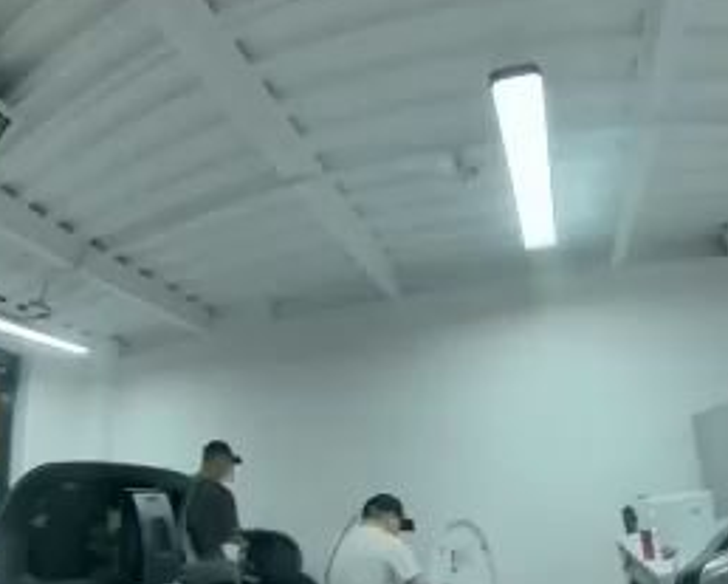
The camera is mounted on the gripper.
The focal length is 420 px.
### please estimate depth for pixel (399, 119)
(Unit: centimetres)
about 215.0cm

